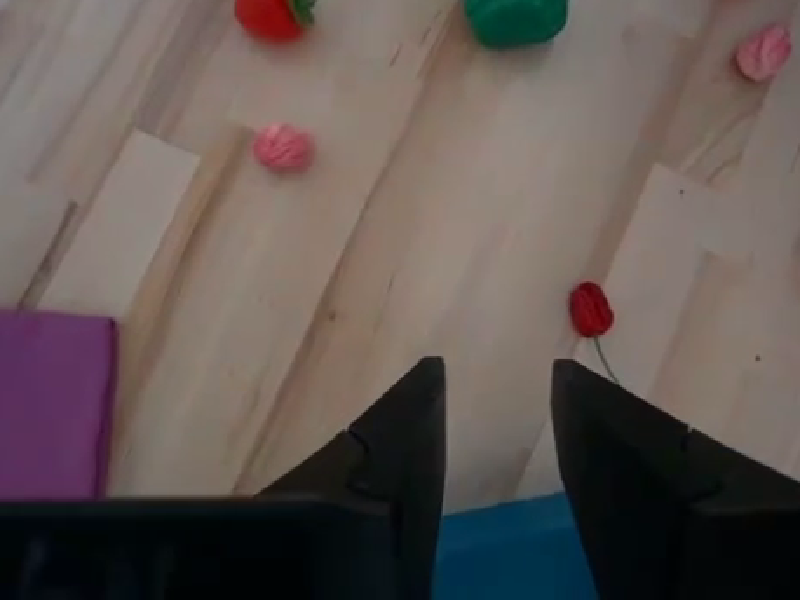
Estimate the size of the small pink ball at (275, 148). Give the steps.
True size: about 3.2 cm
Endpoints: (253, 148), (314, 148)
Size in pixels = 314 - 253 = 61 px
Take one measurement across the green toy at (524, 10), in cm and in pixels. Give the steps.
True size: about 5.4 cm
Endpoints: (466, 10), (567, 10)
Size in pixels = 567 - 466 = 101 px
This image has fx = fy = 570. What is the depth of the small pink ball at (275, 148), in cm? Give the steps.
Distance = focal length * true size / size in pixels = 570 * 3.2 / 61 = 29.9 cm
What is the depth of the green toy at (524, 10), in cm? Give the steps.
Distance = focal length * true size / size in pixels = 570 * 5.4 / 101 = 30.5 cm
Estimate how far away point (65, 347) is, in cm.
29.2
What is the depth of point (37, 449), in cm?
28.5
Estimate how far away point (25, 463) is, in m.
0.284
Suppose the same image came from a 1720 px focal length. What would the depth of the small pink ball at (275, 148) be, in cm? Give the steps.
Distance = focal length * true size / size in pixels = 1720 * 3.2 / 61 = 90.2 cm
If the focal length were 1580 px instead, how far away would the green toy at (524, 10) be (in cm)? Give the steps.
Distance = focal length * true size / size in pixels = 1580 * 5.4 / 101 = 84.5 cm
